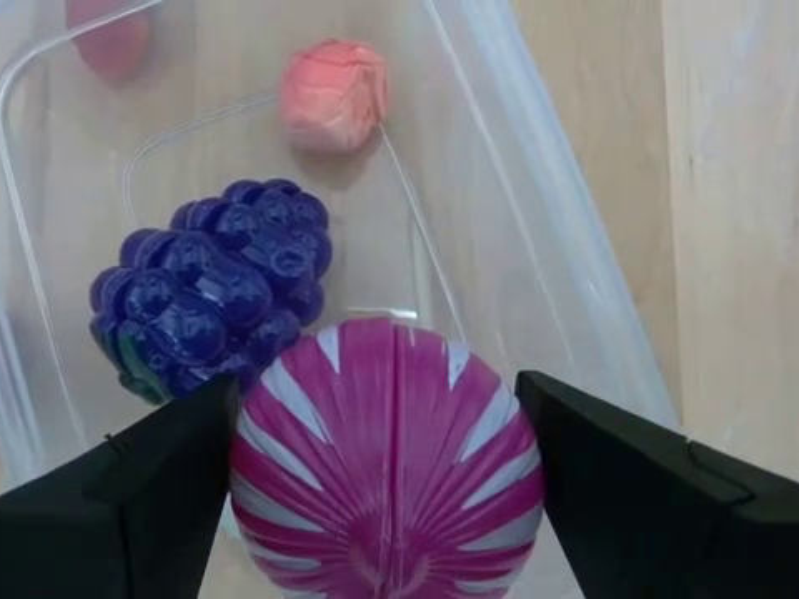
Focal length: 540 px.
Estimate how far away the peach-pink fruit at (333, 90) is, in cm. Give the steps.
Actual size ≈ 2.8 cm
Opposite edges: (333, 40), (333, 153)
Size in pixels = 153 − 40 = 113 px
Depth = focal length × actual size / size in pixels = 540 × 2.8 / 113 = 13.4 cm
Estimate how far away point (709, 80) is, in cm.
15.6
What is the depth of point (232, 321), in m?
0.113
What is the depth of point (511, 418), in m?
0.086
